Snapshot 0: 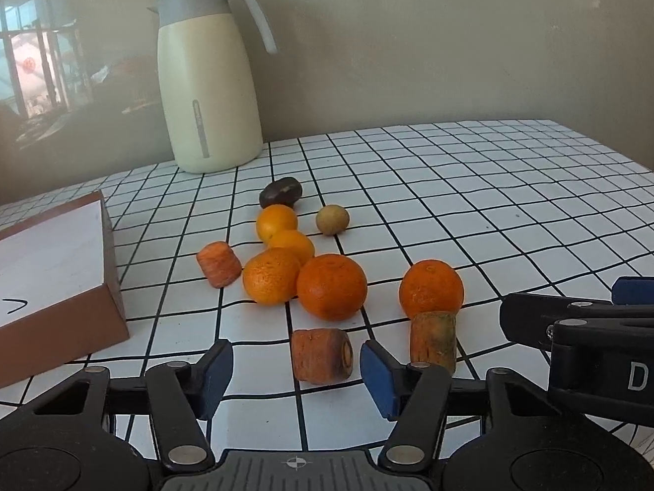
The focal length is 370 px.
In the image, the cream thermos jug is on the left.
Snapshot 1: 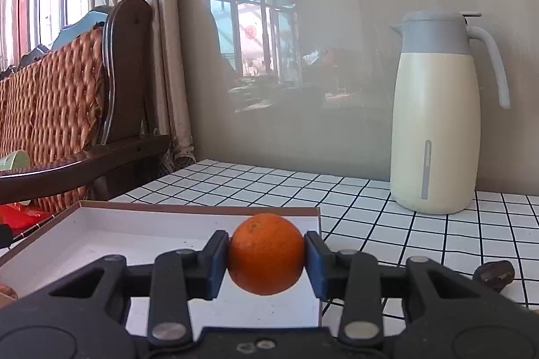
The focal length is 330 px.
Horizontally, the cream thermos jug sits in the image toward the right.
